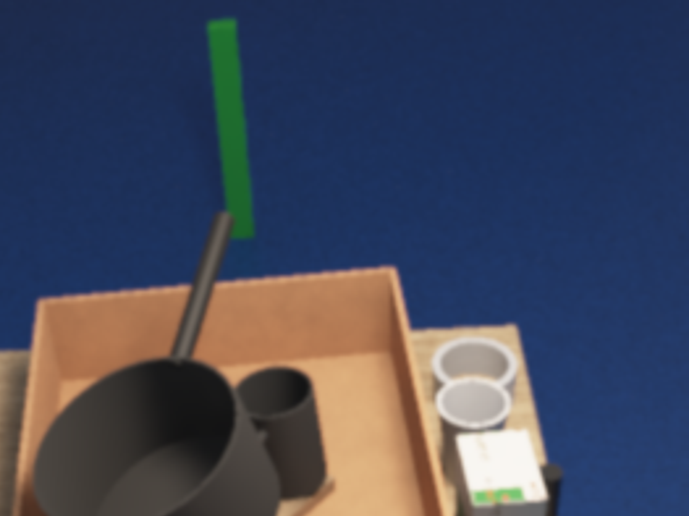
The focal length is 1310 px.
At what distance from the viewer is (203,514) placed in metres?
1.081

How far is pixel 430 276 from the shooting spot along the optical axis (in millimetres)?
2888

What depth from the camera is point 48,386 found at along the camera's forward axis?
1.415 meters

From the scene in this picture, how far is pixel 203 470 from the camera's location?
1238 millimetres

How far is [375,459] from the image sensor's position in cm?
139.2
